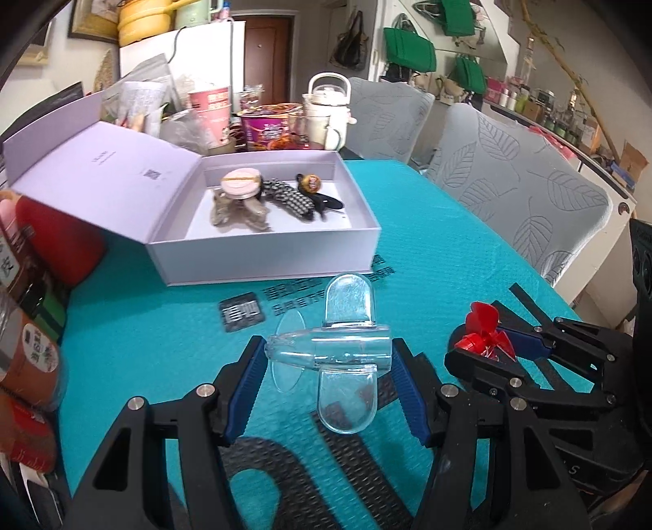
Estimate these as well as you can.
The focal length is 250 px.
How far away does the open lilac box near (x=260, y=261) sit from the point where this was shot? -> 225mm
I'd like the distance from the camera to the pink round compact near (x=241, y=184). -> 280mm
Is the small gold-wrapped ball near (x=311, y=182) more than 500mm from where the picture was taken? Yes or no? -> no
Which is closer to where the photo was taken from, the spot at (x=447, y=175) or the checked hair clip near (x=287, y=199)? -> the checked hair clip near (x=287, y=199)
